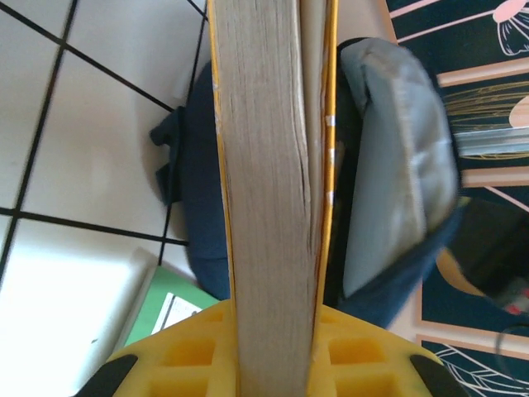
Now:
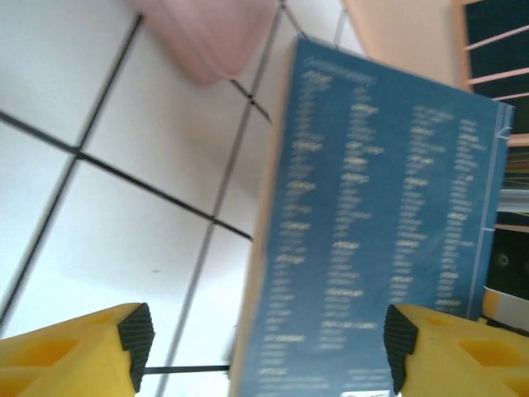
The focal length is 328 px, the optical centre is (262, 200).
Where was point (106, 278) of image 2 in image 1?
out of view
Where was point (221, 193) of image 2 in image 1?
[25, 176]
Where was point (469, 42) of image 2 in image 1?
out of view
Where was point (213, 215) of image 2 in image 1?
[15, 207]
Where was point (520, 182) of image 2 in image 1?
[460, 124]
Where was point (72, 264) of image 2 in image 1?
out of view
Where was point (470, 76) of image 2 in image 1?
[389, 8]
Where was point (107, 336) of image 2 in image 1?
on the gripper
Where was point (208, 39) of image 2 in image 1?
out of view
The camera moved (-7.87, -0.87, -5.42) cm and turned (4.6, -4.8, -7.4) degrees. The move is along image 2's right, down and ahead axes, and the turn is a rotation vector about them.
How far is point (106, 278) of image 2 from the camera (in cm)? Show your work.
In image 1: out of view, so can't triangulate
Depth by eye: about 17.0 cm
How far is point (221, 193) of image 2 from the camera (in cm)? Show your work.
In image 1: (25, 176)
Lens distortion: small
Without the rotation = (25, 176) rotated by (-4.6, 4.8, 7.4) degrees = (69, 176)
Shift in x = 69 - 221 = -152 px
Pixels from centre = 69 - 262 = -193 px
Depth = (focal length * move right - pixels from centre * move ahead) / shift = (328 * (-7.87) - (-193) * (-5.42)) / (-152) = (-2581.36 - 1046.06) / (-152) = -3627.42 / (-152) = 23.9 cm
